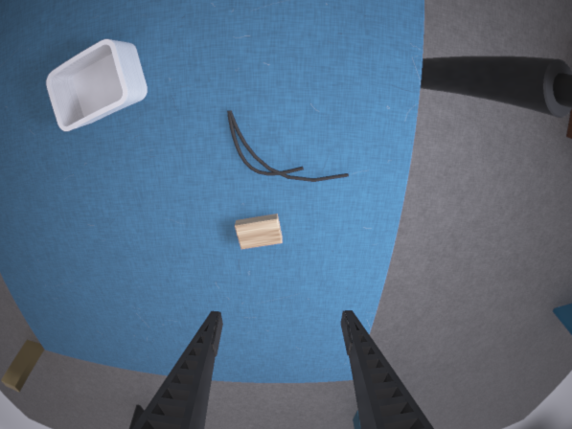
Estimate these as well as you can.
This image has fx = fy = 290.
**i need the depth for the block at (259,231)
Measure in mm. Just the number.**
358

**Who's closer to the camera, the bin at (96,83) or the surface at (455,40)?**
bin at (96,83)

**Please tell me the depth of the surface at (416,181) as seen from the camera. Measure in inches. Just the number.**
46.8

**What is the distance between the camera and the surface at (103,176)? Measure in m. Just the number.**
0.337

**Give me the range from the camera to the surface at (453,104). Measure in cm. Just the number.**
103.7

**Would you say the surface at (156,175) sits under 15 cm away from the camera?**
No.

